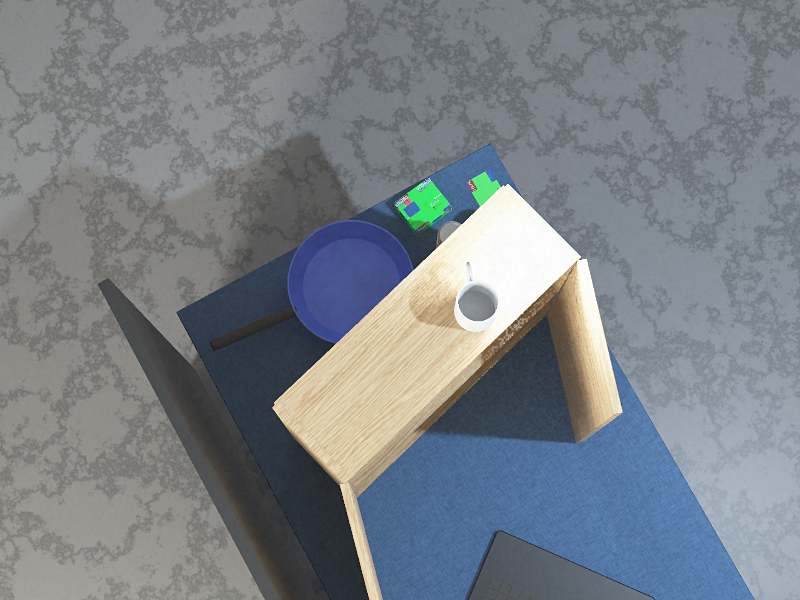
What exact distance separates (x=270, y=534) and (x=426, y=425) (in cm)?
44.2

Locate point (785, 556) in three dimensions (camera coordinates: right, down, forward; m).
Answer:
(0.886, 0.590, 3.816)

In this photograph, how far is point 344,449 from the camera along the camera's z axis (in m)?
2.555

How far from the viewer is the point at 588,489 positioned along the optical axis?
309.7cm

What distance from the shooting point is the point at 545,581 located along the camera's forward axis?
3057mm

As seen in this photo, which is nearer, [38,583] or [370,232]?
[370,232]

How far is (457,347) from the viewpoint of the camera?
8.472 feet

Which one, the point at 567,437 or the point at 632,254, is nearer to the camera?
the point at 567,437

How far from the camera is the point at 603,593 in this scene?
3.053 m

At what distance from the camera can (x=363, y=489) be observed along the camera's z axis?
3083 millimetres

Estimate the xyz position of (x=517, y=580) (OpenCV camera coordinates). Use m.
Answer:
(0.216, 0.517, 3.057)

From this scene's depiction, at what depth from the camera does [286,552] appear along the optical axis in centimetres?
353.5

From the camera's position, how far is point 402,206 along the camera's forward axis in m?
3.158

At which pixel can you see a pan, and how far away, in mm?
(335,280), 3158 mm

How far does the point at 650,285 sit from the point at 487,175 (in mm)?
864

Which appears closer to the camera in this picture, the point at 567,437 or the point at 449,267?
the point at 449,267

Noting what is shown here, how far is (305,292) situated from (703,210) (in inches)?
48.04

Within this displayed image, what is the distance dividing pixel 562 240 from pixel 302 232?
1.418 m
